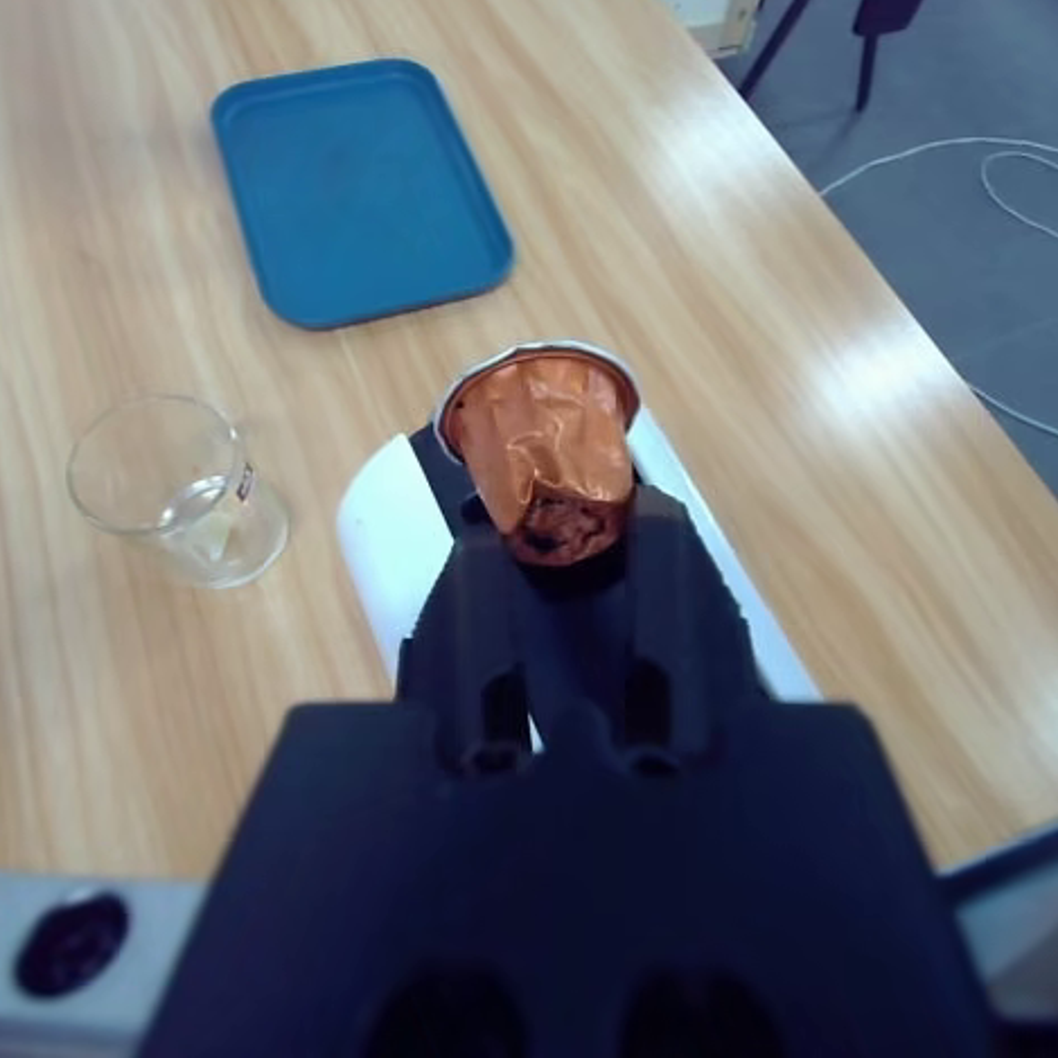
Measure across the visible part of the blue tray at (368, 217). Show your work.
Physical span ≈ 17.1 cm
Opposite edges: (241, 221), (472, 157)
Apparent span = √((472 − 241)² + (221 − 157)²) = 240 px
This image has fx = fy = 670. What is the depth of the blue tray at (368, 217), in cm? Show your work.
Distance from the camera = focal length × physical span ÷ apparent span = 670 × 17.1 ÷ 240 = 47.7 cm
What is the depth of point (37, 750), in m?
0.324
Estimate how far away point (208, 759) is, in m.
0.330
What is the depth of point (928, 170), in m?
1.722
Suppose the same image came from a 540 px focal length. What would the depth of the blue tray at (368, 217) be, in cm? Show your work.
Distance from the camera = focal length × physical span ÷ apparent span = 540 × 17.1 ÷ 240 = 38.5 cm
